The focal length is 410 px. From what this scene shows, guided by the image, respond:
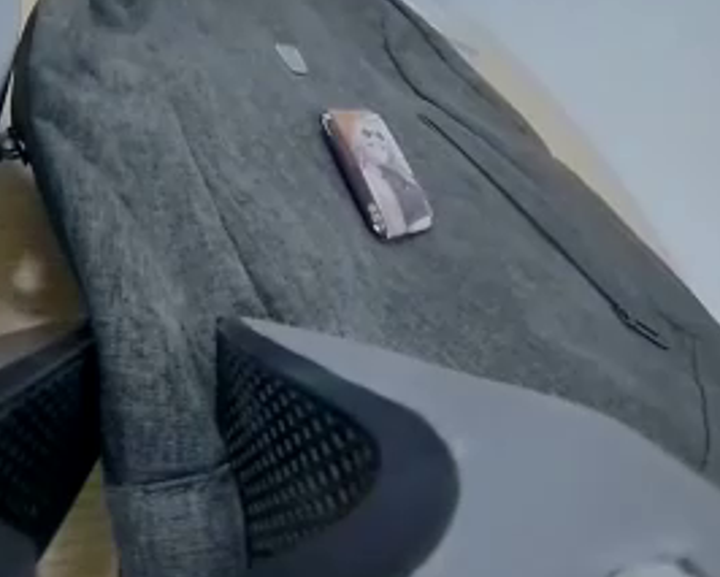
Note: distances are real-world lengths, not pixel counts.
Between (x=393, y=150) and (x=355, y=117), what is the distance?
1.03 inches

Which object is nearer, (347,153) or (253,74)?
(253,74)

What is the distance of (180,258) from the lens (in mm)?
119

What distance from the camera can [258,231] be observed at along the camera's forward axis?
0.460 feet

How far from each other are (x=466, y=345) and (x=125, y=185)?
0.144 metres

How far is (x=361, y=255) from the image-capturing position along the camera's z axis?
168mm

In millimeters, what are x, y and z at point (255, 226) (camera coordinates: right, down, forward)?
(-35, -20, 140)

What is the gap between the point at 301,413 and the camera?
8.4 centimetres

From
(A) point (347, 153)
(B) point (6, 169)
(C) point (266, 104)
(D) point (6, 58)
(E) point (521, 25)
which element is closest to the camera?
(D) point (6, 58)

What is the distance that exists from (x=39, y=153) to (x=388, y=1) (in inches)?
11.58

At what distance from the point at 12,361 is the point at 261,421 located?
2.16 inches

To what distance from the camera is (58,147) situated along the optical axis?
96 millimetres

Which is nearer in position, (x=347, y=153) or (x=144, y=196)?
(x=144, y=196)

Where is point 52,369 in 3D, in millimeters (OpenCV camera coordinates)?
(-59, 22, 73)

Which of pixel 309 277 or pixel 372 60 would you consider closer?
pixel 309 277

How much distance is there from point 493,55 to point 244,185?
70.2cm

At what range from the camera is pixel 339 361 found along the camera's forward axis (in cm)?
9.4

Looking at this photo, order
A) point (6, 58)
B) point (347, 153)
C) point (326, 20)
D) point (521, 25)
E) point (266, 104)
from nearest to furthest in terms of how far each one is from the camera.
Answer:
1. point (6, 58)
2. point (266, 104)
3. point (347, 153)
4. point (326, 20)
5. point (521, 25)

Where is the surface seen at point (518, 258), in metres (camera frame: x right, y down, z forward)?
(0.079, -0.011, 0.225)

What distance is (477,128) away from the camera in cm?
25.2

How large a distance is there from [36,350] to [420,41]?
1.075 ft

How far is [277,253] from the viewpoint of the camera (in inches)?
5.63

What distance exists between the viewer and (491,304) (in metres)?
0.211
